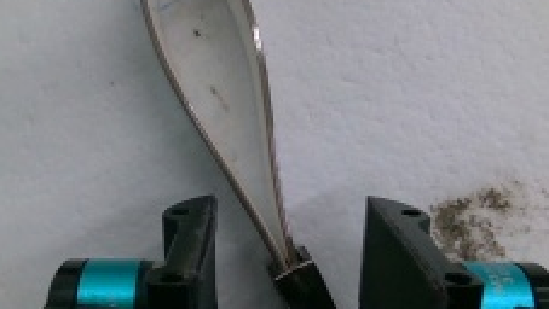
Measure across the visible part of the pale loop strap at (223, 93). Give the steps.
True size ≈ 1.9 cm
Endpoints: (186, 107), (263, 79)
Size in the image = √((263 − 186)² + (107 − 79)²) = 82 px
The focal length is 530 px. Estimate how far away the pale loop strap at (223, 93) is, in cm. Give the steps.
Depth = focal length × true size ÷ size in the image = 530 × 1.9 ÷ 82 = 12.3 cm
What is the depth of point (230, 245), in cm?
11.8
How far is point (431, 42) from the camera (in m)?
0.119
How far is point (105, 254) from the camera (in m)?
0.117
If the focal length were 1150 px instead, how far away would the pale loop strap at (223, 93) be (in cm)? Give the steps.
Depth = focal length × true size ÷ size in the image = 1150 × 1.9 ÷ 82 = 26.6 cm
